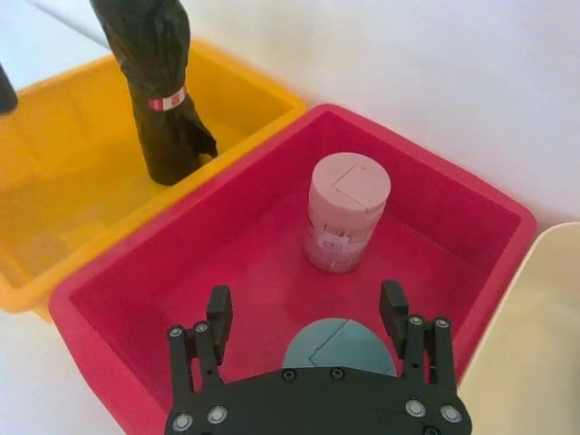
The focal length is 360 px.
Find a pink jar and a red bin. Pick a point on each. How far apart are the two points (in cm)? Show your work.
Pink jar: pixel (346, 213), depth ≈ 21.1 cm
Red bin: pixel (435, 208), depth ≈ 27.1 cm
Difference in the image plane ≈ 7.7 cm
Depth difference = 27.1 - 21.1 = 6.0 cm
Total distance = sqrt(difference in the image plane^2 + depth difference^2) = sqrt(7.7^2 + 6.0^2) = 9.8 cm
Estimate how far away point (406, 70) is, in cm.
24.9
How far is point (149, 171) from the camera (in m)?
0.303
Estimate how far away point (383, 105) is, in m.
0.275
